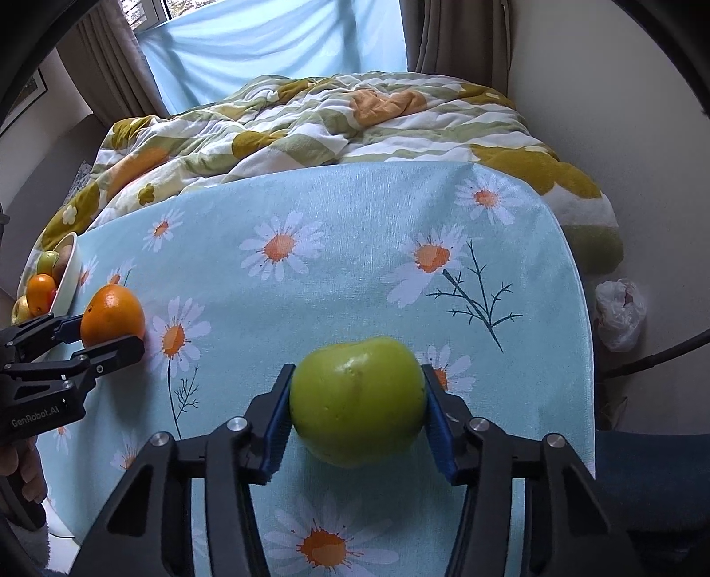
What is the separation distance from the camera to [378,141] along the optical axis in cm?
55.2

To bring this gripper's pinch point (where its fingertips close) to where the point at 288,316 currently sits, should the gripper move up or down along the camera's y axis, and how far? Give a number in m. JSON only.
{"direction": "up", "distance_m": 0.029}

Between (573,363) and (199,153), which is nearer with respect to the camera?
(573,363)

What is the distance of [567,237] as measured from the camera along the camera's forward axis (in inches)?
10.68

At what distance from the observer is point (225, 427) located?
7.3cm

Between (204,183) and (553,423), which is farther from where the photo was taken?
(204,183)

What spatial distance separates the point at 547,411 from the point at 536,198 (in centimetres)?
14.2

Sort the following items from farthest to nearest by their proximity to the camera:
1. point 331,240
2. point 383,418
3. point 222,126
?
1. point 222,126
2. point 331,240
3. point 383,418

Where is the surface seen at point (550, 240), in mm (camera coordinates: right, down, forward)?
(118, -38, 131)

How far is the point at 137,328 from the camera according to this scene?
0.137m

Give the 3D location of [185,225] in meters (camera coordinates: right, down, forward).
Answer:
(-0.155, -0.071, 0.207)

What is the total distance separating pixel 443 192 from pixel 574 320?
129mm

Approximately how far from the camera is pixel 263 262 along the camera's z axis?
0.171m

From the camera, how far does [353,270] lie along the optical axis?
0.524ft

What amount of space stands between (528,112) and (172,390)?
1.186m

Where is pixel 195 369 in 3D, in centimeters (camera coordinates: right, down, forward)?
(-9.7, 4.0, 14.2)

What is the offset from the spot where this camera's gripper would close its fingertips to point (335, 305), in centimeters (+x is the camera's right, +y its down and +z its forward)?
(-1.2, -3.6, 2.1)

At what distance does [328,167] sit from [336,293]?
128 millimetres

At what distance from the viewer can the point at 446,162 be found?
201 mm

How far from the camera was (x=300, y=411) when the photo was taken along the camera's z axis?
91mm

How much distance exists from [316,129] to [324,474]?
23.51 inches

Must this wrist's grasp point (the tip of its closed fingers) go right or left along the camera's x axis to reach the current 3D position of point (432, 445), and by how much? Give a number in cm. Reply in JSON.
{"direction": "right", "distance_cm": 2.7}

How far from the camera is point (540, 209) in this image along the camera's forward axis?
0.476ft

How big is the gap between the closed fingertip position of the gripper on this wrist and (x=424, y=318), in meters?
0.047

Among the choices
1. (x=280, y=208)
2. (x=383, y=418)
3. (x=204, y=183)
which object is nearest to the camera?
(x=383, y=418)

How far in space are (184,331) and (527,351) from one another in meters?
0.207
